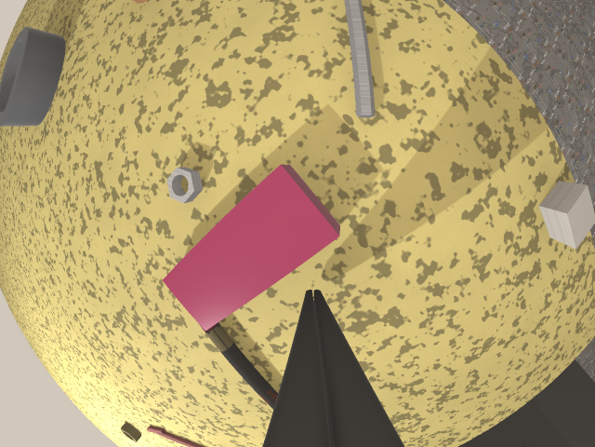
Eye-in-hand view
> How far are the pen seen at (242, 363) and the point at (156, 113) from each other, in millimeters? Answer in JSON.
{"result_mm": 156}
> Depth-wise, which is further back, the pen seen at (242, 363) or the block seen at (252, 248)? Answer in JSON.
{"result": "pen"}
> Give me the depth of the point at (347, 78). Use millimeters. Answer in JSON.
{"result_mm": 97}
